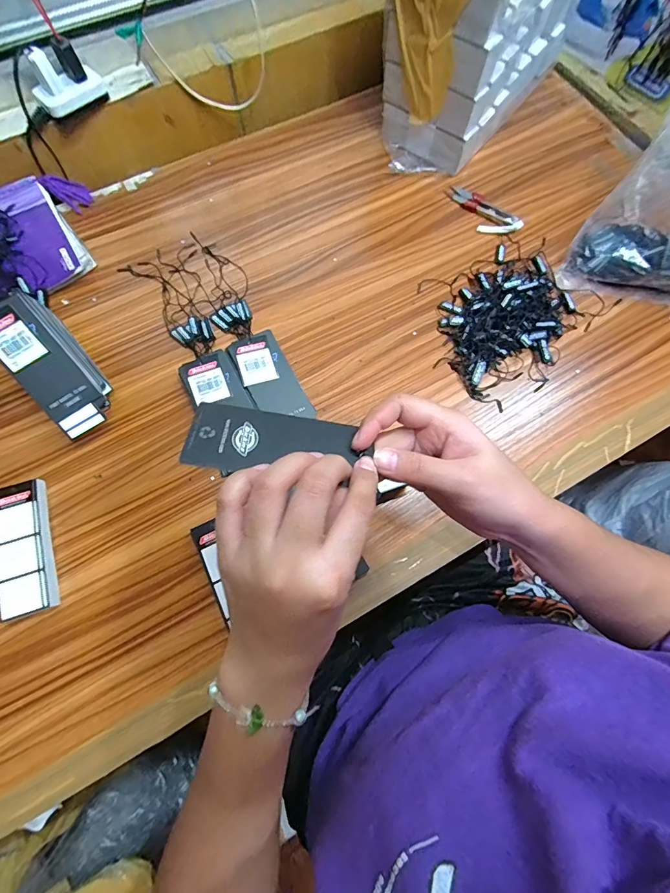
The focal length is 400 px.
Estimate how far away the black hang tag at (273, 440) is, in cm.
23.2
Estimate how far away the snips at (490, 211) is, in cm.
50.5
